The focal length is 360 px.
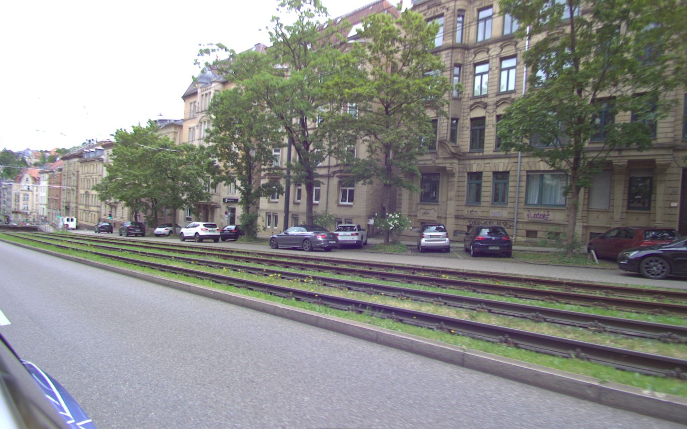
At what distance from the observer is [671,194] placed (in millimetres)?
16508

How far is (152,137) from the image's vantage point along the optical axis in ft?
132

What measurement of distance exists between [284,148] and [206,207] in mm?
18971

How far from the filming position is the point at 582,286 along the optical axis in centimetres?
743

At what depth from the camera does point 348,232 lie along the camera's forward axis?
21175mm

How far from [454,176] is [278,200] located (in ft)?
59.7

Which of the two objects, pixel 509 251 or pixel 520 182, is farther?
pixel 520 182

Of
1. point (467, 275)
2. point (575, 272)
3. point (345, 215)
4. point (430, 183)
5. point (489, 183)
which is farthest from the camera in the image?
point (345, 215)

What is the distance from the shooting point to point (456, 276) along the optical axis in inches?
365

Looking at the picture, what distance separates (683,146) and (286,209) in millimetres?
25333

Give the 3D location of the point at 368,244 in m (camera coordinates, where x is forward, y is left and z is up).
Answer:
(25.46, -2.16, -2.16)

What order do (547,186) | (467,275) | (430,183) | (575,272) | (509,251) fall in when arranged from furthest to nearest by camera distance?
(430,183), (547,186), (509,251), (575,272), (467,275)

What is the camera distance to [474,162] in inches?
892

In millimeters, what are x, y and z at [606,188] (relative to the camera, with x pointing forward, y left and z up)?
(18302, -13768, 1259)

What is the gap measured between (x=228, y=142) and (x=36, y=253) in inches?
522

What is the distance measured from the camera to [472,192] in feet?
76.8

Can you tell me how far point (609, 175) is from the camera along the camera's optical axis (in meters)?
18.2

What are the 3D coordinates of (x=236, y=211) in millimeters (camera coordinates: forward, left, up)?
(40266, 11470, 161)

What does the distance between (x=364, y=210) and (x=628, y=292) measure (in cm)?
2188

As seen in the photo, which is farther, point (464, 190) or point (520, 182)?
point (464, 190)

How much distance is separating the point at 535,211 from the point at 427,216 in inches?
258

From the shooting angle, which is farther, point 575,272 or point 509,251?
point 509,251

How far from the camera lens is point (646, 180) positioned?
69.4 ft
